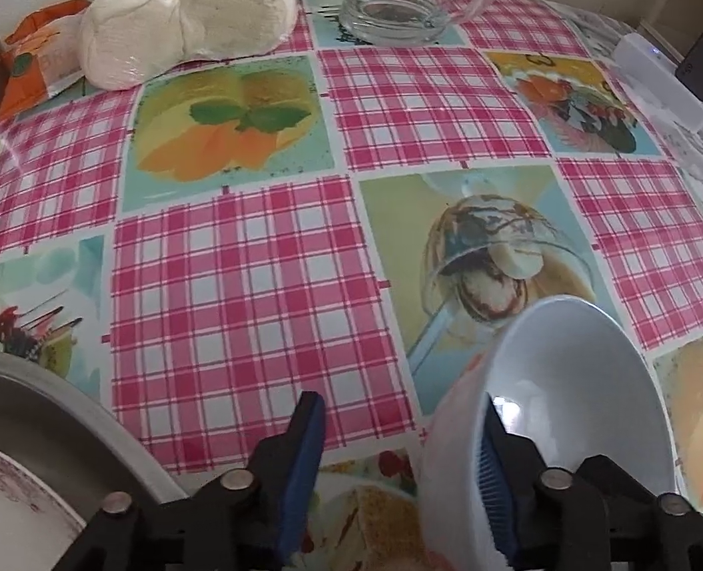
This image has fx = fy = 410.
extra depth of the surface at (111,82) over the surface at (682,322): 0.04 metres
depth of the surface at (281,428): 0.15 metres
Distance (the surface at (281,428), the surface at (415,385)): 0.06 metres
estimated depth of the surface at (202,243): 0.18 metres
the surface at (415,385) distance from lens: 0.16 metres
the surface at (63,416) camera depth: 0.10 metres
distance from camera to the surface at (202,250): 0.18 metres
